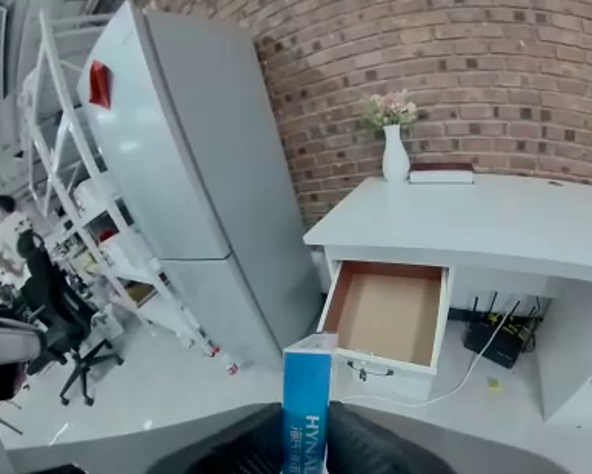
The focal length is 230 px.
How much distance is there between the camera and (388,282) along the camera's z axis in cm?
70.2

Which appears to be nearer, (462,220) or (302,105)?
(462,220)

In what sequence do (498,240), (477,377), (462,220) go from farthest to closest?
(477,377) > (462,220) > (498,240)

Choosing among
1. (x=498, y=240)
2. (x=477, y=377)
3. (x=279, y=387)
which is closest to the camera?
(x=498, y=240)

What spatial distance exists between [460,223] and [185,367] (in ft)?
5.358

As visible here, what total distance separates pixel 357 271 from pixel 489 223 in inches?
16.43

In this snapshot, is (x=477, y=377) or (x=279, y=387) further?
(x=279, y=387)

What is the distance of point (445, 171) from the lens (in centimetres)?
76.6

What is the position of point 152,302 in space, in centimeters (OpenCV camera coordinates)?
(-126.3, 52.5, 181.4)

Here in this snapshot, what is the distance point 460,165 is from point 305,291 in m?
0.998

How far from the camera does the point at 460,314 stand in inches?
41.42

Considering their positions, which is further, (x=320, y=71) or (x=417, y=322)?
(x=320, y=71)

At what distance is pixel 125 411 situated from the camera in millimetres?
1029

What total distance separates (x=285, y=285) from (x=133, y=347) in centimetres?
156.3

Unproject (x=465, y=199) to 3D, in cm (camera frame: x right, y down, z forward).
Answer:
(51.3, -13.6, 63.2)

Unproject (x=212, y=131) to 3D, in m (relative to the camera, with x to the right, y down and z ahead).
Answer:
(-0.285, -0.372, 0.788)

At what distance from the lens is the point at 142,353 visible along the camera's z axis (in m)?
1.512

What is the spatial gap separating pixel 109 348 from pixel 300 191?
2.122m

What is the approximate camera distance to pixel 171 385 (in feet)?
3.833

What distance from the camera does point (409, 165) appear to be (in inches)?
35.41

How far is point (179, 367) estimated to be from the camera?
130.4 cm

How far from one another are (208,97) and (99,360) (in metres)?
2.051

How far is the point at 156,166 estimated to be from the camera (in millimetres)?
743
